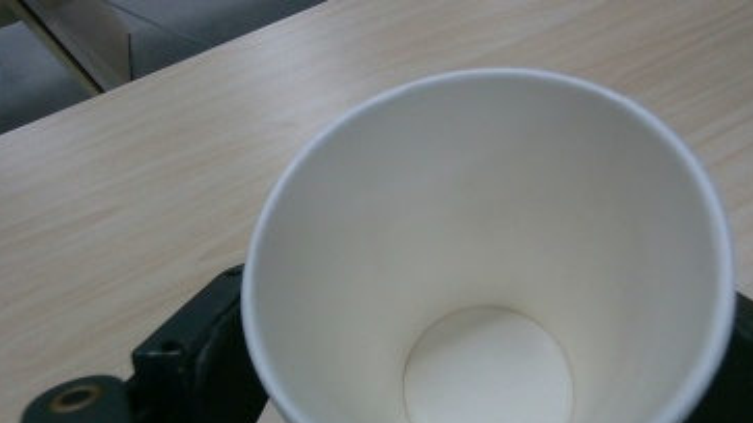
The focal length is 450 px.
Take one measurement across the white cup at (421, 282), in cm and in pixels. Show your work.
True span ≈ 6.8 cm
Edge pixels: (245, 282), (731, 282)
Span in the image = 731 − 245 = 486 px
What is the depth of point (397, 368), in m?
0.142
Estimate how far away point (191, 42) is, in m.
1.605
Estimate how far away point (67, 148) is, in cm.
25.9
